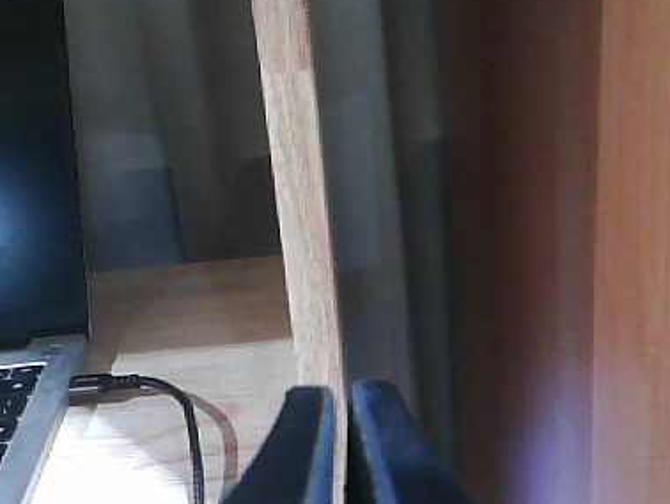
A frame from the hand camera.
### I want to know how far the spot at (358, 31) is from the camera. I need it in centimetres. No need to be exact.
65 cm

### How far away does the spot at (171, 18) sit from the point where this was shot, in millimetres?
644 mm

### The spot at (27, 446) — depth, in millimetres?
426 mm

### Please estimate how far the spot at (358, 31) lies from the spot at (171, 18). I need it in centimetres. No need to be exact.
14 cm

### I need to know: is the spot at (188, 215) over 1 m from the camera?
No

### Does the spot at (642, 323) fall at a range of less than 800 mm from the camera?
Yes

